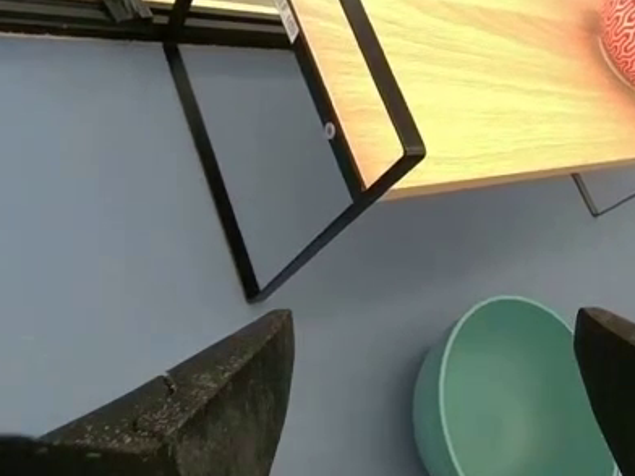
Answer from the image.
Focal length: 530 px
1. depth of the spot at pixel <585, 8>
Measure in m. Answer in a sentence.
The camera is 0.398 m from the spot at pixel <585, 8>.
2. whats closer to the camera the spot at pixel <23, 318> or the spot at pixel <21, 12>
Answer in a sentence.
The spot at pixel <23, 318> is the nearer one.
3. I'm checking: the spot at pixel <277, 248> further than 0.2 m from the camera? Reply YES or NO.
YES
